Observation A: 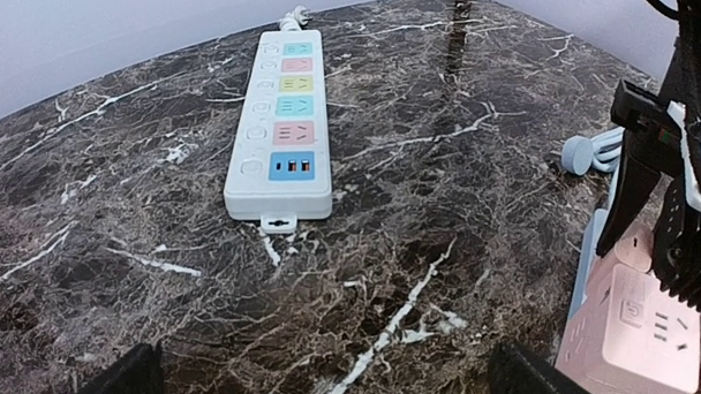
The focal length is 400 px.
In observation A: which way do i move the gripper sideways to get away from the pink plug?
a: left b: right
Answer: a: left
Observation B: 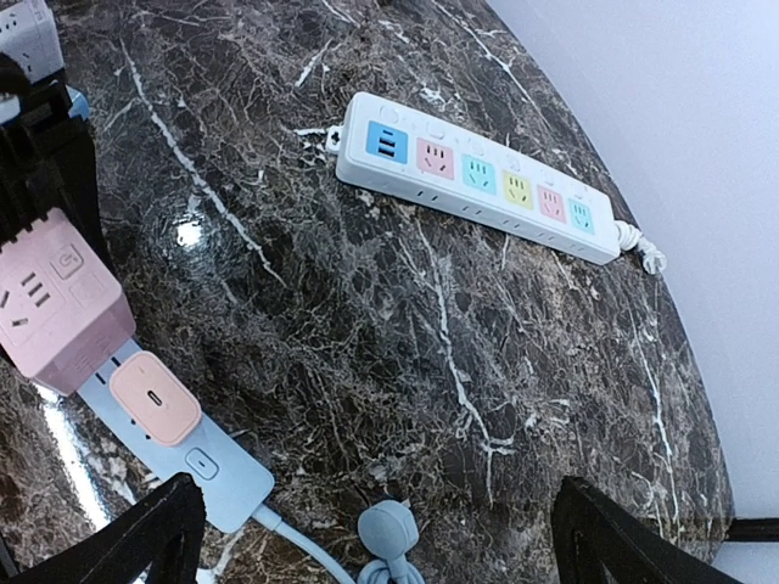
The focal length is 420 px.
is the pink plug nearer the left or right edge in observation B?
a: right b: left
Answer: b: left
